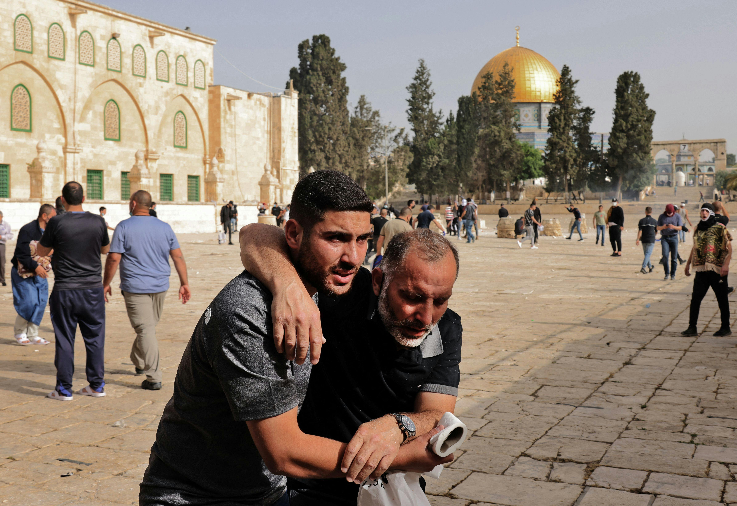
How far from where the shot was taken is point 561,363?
688 centimetres

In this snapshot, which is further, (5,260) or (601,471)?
(5,260)

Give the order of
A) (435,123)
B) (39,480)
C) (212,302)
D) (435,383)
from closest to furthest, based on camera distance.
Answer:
(212,302) < (435,383) < (39,480) < (435,123)

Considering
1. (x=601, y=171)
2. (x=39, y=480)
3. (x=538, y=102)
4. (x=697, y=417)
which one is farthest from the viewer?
(x=538, y=102)

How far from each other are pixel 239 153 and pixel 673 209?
32.0 metres

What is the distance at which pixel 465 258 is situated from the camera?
19297 mm

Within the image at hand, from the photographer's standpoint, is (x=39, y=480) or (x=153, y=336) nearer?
(x=39, y=480)

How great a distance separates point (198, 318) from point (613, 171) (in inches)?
1779

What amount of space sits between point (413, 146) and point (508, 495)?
56611 mm

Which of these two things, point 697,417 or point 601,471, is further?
point 697,417

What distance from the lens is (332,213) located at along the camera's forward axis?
168 cm

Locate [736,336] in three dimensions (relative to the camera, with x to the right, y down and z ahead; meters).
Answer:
(4.46, 1.01, 8.06)

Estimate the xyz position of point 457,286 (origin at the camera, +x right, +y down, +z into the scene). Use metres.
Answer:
(1.76, 0.65, 13.11)

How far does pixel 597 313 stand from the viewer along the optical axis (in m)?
9.91

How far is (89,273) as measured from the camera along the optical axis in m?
5.57

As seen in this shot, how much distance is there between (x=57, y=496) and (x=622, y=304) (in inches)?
366

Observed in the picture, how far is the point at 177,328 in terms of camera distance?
28.9 ft

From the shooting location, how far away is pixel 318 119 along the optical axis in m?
50.0

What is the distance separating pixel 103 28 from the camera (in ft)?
112

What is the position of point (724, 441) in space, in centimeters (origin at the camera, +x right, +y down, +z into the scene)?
(240, 127, 449)

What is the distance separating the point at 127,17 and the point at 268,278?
37.5m

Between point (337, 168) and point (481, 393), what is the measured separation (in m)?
43.9

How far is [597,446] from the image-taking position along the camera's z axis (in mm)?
4402
